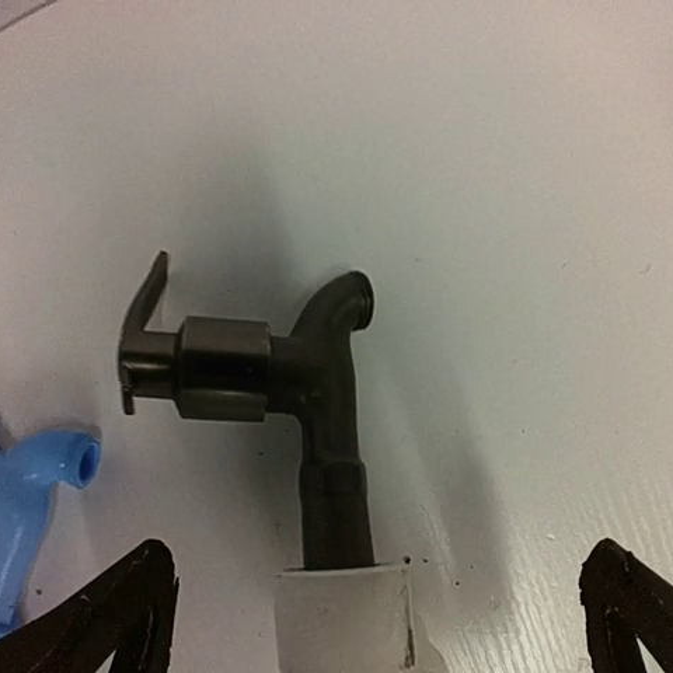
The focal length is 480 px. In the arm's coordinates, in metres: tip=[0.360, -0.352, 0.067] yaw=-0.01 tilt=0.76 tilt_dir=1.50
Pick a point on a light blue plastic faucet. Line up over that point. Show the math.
Light blue plastic faucet: pixel (4, 487)
Where the gripper would land: (377, 546)
Gap right in the image ≈ -0.137 m
Gap up in the image ≈ 0.005 m
Image right, in the arm's axes = (cos(yaw), sin(yaw)) = (cos(-0.01), sin(-0.01)) = (1.000, -0.010)
Image up, in the arm's axes = (-sin(yaw), cos(yaw)) = (0.010, 1.000)
Move = gap right * image right + gap up * image up = -0.137 * (1.000, -0.010) + 0.005 * (0.010, 1.000) = (-0.137, 0.006) m
New position = tip + move = (0.360, -0.352) + (-0.137, 0.006) = (0.223, -0.346) m
Length of the move = sqrt((-0.137)^2 + 0.006^2) = 0.137 m
Lined up before moving (within 0.02 m)? 0.137 >= 0.02, so no
